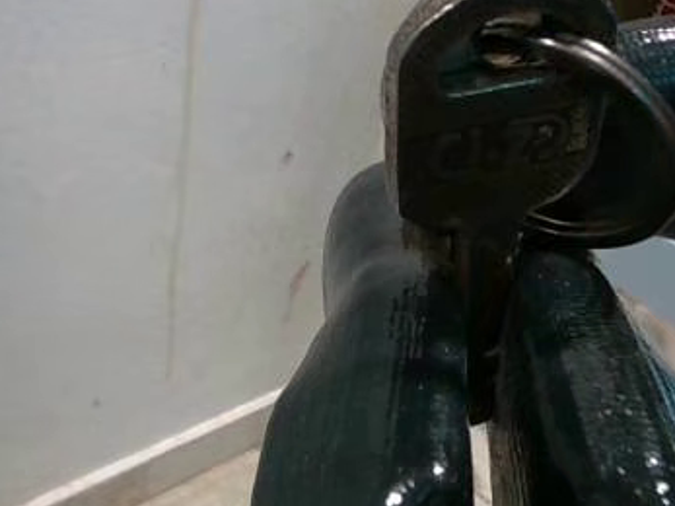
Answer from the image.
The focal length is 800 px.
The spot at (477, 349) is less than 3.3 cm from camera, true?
no
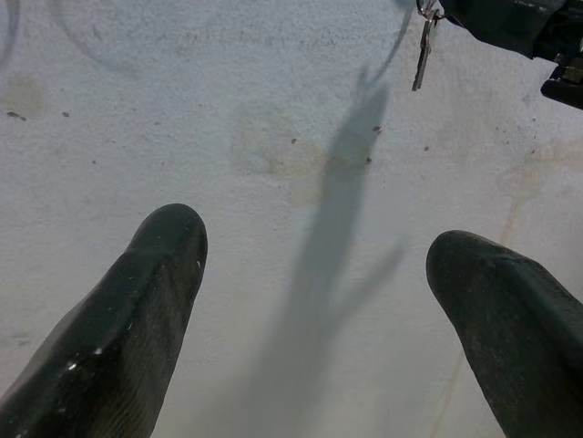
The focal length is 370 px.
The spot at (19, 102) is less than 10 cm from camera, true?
no
